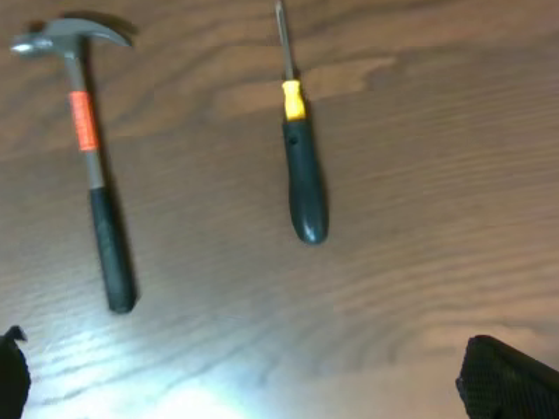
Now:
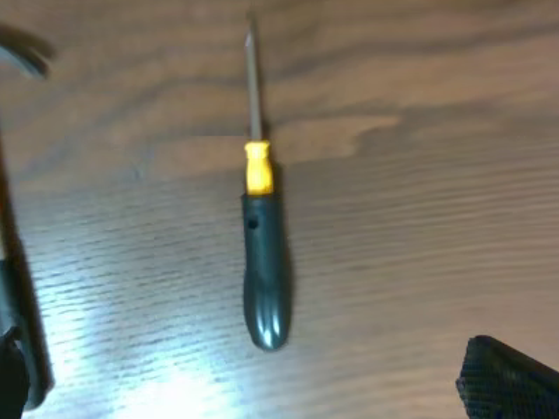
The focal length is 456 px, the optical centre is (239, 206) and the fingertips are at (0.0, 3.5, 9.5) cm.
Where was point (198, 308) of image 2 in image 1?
[253, 220]
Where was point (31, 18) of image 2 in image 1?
[120, 8]
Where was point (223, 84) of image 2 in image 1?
[262, 43]
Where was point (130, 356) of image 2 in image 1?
[203, 266]
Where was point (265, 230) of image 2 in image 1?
[303, 145]
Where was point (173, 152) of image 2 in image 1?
[228, 97]
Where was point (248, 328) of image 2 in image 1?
[296, 226]
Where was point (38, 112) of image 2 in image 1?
[126, 75]
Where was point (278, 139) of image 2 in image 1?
[305, 80]
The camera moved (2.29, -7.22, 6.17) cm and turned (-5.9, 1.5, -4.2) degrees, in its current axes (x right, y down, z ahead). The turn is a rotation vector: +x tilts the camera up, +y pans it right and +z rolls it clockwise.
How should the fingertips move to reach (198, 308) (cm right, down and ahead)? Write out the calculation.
In image 1: (253, 220)
Lens distortion: small
With the camera's turn undone = (253, 220) rotated by (5.9, -1.5, 4.2) degrees = (242, 174)
Parallax in y = 174 - 308 = -134 px
Pixels from centre = 174 - 206 = -32 px
Depth = (focal length * move down - pixels from centre * move ahead) / parallax = (456 * (-7.22) - (-32) * 6.17) / (-134) = (-3292.32 - (-197.44)) / (-134) = -3094.88 / (-134) = 23.1 cm
Right of the camera = (x - centre x) * depth / focal length = (198 - 239) * 23.1 / 456 = -2.1 cm
Down from the camera = (y - centre y) * depth / focal length = (308 - 206) * 23.1 / 456 = 5.2 cm
From the fingertips = (right, down, depth) - fingertips = (-2.1, 5.2, 23.1) - (0.0, 3.5, 9.5) = (-2.1, 1.7, 13.6) cm
Between the fingers? no
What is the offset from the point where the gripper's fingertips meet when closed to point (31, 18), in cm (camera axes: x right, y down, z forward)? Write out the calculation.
In image 1: (120, 8)
Lens distortion: small
With the camera's turn undone = (120, 8) rotated by (5.9, -1.5, 4.2) degrees = (118, -62)
Parallax in x = 118 - 31 = 87 px
Pixels from centre = 118 - 239 = -121 px
Depth = (focal length * move right - pixels from centre * move ahead) / parallax = (456 * 2.29 - (-121) * 6.17) / 87 = (1044.24 - (-746.57)) / 87 = 1790.81 / 87 = 20.6 cm
Right of the camera = (x - centre x) * depth / focal length = (31 - 239) * 20.6 / 456 = -9.4 cm
Down from the camera = (y - centre y) * depth / focal length = (18 - 206) * 20.6 / 456 = -8.5 cm
From the fingertips = (right, down, depth) - fingertips = (-9.4, -8.5, 20.6) - (0.0, 3.5, 9.5) = (-9.4, -12.0, 11.1) cm
Between the fingers? no
